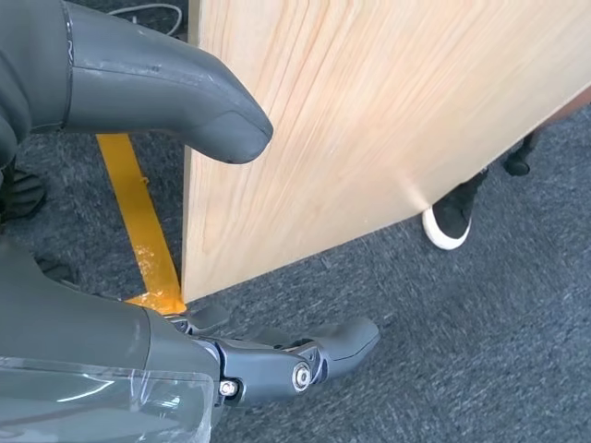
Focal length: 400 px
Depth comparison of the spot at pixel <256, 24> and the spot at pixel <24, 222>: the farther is the spot at pixel <24, 222>.
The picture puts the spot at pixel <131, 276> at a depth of eighty-three centimetres.
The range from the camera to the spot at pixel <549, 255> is one hundred twenty-two centimetres.
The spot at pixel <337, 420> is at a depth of eighty-four centimetres.
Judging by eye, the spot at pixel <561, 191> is one hundred thirty-seven centimetres from the camera.
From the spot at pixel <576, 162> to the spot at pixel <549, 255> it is forty-five centimetres.
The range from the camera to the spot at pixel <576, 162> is one hundred forty-five centimetres.
